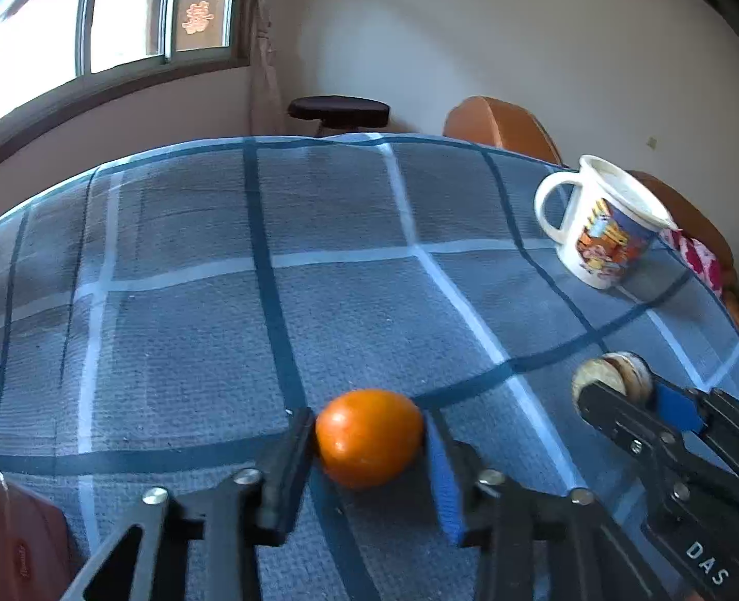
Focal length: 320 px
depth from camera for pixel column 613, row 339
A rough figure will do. About 193 millimeters from the camera.
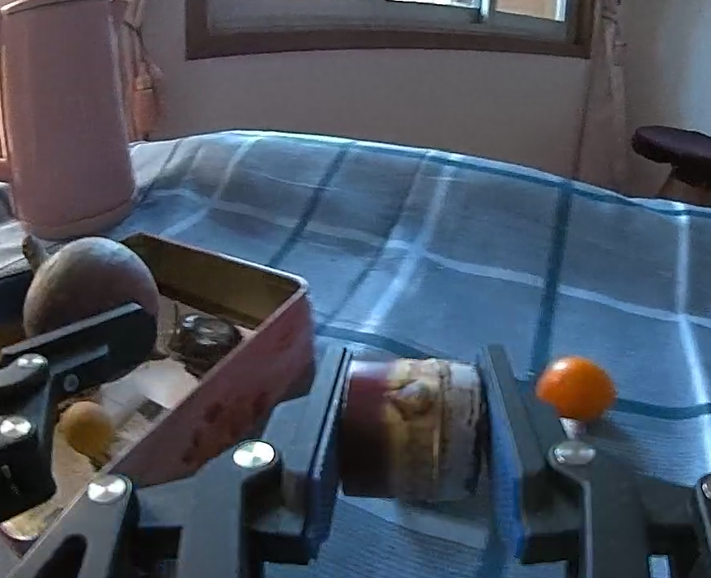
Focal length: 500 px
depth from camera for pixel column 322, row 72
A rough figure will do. About 1327 millimeters from the camera.
